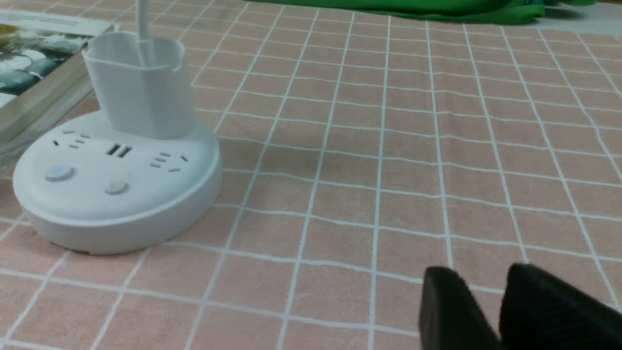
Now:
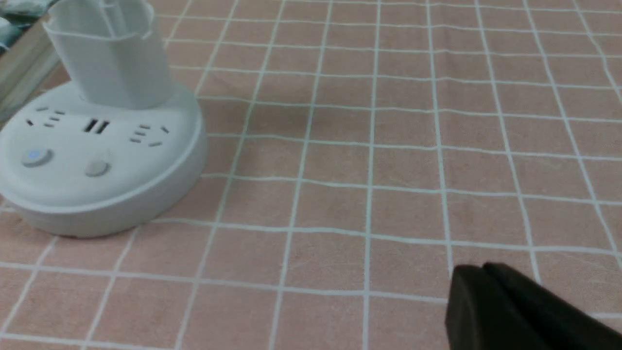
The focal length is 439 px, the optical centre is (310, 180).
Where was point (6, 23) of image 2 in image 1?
[42, 56]
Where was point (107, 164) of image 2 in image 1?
[126, 184]
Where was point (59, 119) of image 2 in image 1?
[84, 142]
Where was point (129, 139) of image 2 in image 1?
[149, 164]
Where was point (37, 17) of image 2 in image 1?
[71, 54]
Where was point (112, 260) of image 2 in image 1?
[122, 277]
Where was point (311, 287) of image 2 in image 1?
[317, 317]
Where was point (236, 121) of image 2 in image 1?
[250, 159]
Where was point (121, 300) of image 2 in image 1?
[125, 317]
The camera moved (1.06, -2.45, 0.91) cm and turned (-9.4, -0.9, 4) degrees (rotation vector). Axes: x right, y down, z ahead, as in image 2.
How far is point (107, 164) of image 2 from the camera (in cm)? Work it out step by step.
Match in image 1: (126, 184)
Lens distortion: small
With the camera's turn undone = (126, 184) rotated by (9.4, 0.9, -4) degrees = (131, 124)
Disparity in y = 124 − 164 = -40 px
Pixels from centre = 124 − 180 = -56 px
Depth = (focal length × move down − pixels from centre × move ahead) ÷ disparity = (439 × (-2.45) − (-56) × 0.91) ÷ (-40) = (-1075.55 − (-50.96)) ÷ (-40) = -1024.59 ÷ (-40) = 25.6 cm
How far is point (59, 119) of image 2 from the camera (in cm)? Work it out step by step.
Match in image 1: (84, 142)
Lens distortion: small
With the camera's turn undone = (84, 142) rotated by (9.4, 0.9, -4) degrees = (82, 85)
Disparity in y = 85 − 119 = -34 px
Pixels from centre = 85 − 180 = -95 px
Depth = (focal length × move down − pixels from centre × move ahead) ÷ disparity = (439 × (-2.45) − (-95) × 0.91) ÷ (-34) = (-1075.55 − (-86.45)) ÷ (-34) = -989.1 ÷ (-34) = 29.1 cm
